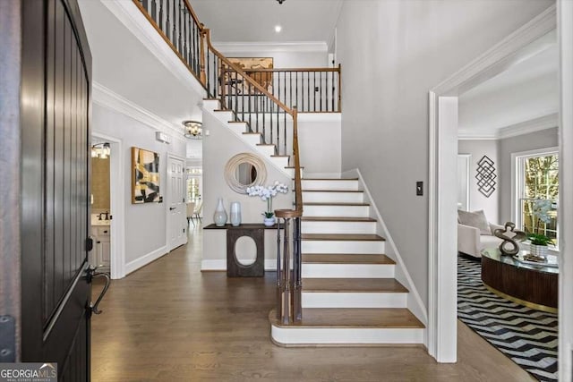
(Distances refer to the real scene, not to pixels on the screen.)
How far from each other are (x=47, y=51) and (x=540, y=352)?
11.6ft

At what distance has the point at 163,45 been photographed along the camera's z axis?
307cm

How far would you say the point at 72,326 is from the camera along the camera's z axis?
3.17 feet

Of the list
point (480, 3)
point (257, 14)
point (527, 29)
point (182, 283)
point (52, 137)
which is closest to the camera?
point (52, 137)

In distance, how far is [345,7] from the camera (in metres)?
4.92

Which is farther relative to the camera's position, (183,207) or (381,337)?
(183,207)

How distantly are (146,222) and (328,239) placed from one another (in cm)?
351

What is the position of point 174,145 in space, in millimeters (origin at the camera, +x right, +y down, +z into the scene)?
(-2567, -1043, 5840)

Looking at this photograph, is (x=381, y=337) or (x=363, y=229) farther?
(x=363, y=229)

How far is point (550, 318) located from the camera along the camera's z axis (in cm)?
267

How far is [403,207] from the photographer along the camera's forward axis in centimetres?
256

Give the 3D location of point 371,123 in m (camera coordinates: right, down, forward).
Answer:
(1.14, -0.90, 3.43)

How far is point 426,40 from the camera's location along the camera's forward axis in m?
2.09

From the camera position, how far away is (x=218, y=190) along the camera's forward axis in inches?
174

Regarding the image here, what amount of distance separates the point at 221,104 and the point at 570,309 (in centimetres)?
458

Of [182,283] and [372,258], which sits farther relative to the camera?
[182,283]

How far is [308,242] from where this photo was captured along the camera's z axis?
3012mm

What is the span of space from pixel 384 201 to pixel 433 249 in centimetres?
111

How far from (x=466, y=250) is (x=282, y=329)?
4.41 m

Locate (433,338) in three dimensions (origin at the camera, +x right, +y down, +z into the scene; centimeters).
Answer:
(117, 117, 203)

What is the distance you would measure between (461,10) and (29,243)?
7.93 ft

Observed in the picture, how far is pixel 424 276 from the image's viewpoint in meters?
2.15

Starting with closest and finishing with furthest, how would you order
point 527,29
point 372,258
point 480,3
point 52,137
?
point 52,137 → point 527,29 → point 480,3 → point 372,258
